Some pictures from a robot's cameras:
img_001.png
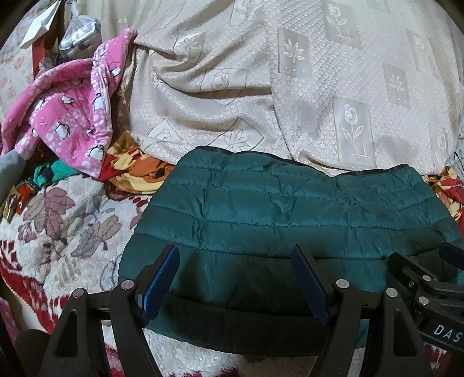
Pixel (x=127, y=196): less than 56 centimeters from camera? Yep.
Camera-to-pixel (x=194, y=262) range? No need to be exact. Looks like 14 centimeters.
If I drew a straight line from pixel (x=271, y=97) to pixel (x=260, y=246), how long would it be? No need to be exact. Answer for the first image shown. roughly 37 centimeters
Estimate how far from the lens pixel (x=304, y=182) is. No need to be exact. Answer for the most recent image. Pixel (x=304, y=182) sits about 21 centimeters away.
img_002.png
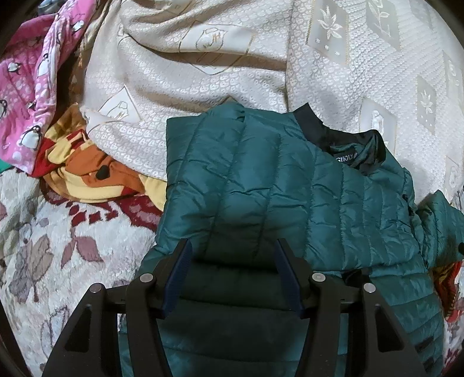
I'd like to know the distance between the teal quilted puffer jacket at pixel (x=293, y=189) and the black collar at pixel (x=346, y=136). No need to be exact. My estimate is 16 centimeters.
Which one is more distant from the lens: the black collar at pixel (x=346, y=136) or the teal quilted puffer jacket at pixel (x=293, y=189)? The black collar is further.
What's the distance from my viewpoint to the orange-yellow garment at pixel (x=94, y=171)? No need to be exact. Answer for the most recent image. 21 centimeters from the camera.
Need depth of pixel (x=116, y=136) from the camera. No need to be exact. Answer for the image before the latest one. I'd say 47 centimeters.
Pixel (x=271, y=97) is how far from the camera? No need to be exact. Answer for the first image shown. 40 centimeters or so.
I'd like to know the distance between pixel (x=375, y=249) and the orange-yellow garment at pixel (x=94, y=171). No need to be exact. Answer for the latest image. ~40 centimeters
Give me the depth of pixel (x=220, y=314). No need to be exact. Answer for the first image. Its depth is about 11 centimeters.
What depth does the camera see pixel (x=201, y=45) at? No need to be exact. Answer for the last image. 23 centimeters or so.
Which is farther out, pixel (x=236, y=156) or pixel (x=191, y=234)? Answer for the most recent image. Pixel (x=236, y=156) is further.
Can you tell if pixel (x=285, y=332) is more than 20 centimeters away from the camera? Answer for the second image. Nope.
